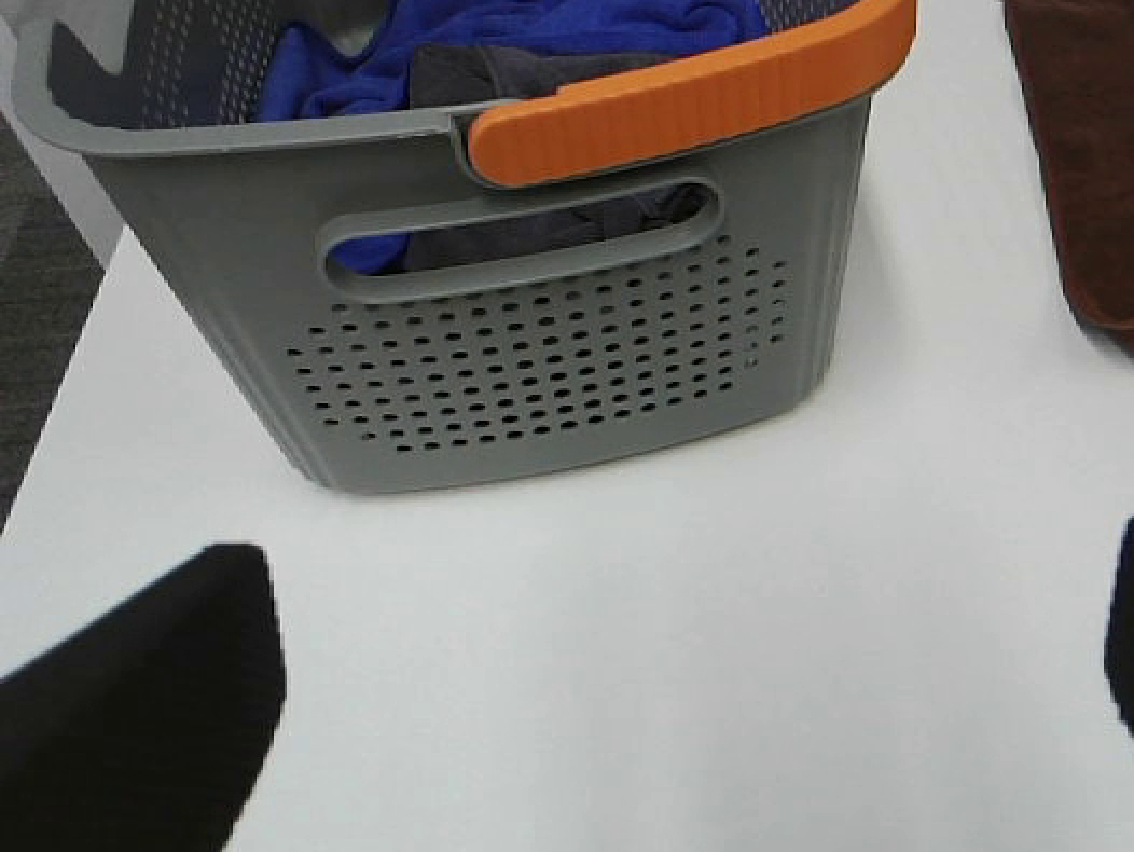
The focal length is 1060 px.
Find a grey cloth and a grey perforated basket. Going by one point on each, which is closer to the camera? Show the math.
Grey cloth: pixel (447, 76), depth ≈ 49.6 cm
Grey perforated basket: pixel (682, 331), depth ≈ 37.4 cm
Comparison: 37.4 < 49.6
Closer: grey perforated basket
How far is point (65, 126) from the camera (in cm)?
27.9
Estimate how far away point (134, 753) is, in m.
0.092
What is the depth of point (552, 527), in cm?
41.3
